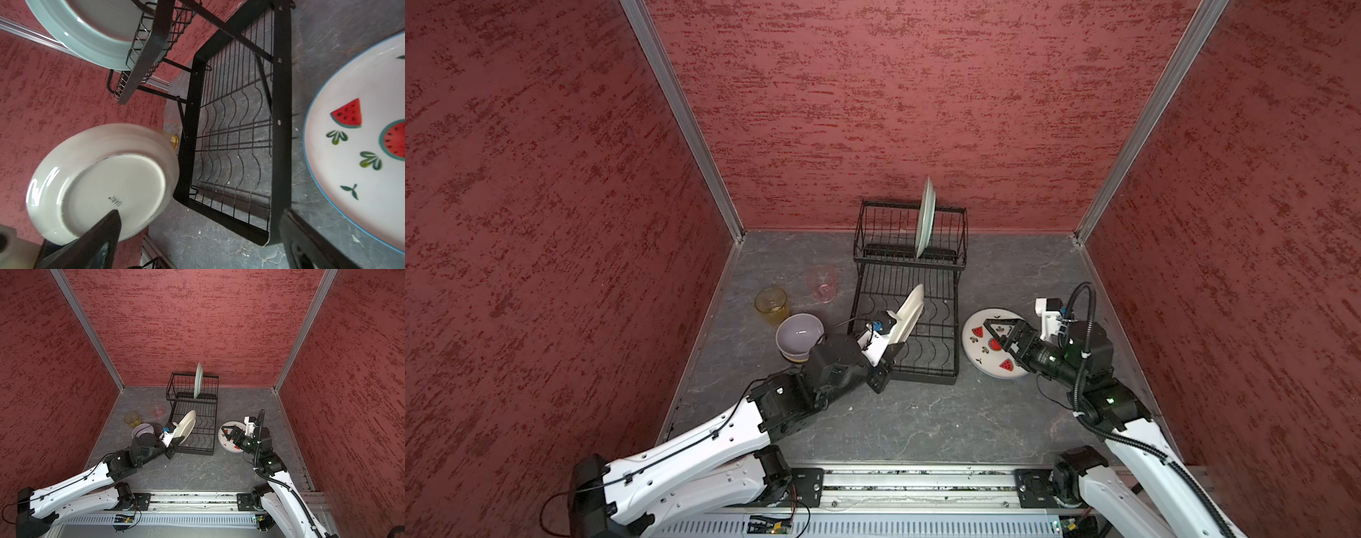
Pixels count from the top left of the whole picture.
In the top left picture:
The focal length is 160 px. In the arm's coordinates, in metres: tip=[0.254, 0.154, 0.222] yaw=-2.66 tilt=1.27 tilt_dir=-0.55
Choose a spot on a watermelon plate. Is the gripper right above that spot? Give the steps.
Watermelon plate: pixel (372, 136)
Spot straight below the gripper: (349, 219)
Offset right in the picture ≈ 0.054 m
Offset up in the picture ≈ 0.076 m
Picture right, in the arm's axes = (cos(yaw), sin(yaw)) = (cos(-2.66), sin(-2.66)) = (-0.886, -0.463)
Picture up, in the arm's axes = (-sin(yaw), cos(yaw)) = (0.463, -0.886)
Move = offset right · picture right + offset up · picture up = 0.054 · (-0.886, -0.463) + 0.076 · (0.463, -0.886) = (-0.013, -0.092) m
Target = tip + move = (0.254, 0.154) + (-0.013, -0.092) = (0.241, 0.062) m
Length of the move = √((-0.013)² + (-0.092)²) = 0.093 m
Lined up (within 0.02 m)? 0.093 ≥ 0.02, so no
